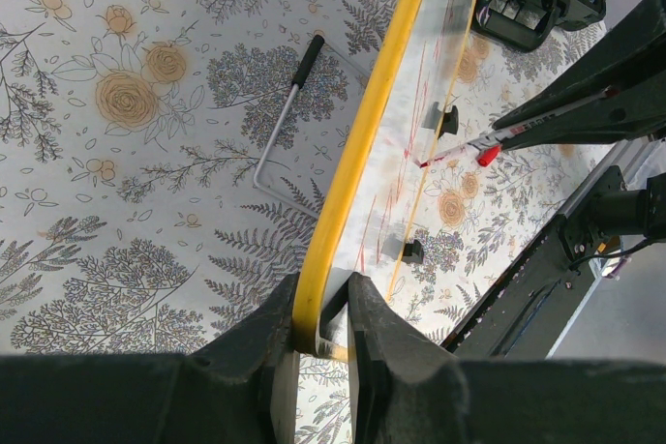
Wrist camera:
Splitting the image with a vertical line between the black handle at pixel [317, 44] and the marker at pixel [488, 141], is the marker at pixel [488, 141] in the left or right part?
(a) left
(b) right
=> (b)
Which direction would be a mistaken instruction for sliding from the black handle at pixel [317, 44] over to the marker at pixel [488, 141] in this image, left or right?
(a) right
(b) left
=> (b)
